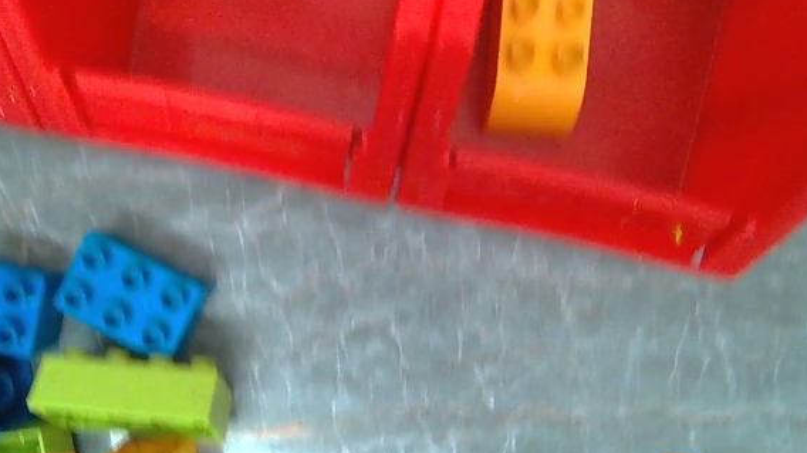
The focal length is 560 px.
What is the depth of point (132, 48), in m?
0.213
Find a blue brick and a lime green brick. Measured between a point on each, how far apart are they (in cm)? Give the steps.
Blue brick: at (121, 291), depth ≈ 20.4 cm
Lime green brick: at (83, 392), depth ≈ 19.3 cm
Offset across the image ≈ 3.6 cm
Depth offset = 20.4 - 19.3 = 1.1 cm
Straight-line distance = sqrt(offset across the image^2 + depth offset^2) = sqrt(3.6^2 + 1.1^2) = 3.8 cm
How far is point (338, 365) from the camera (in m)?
0.224
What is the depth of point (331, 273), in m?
0.222
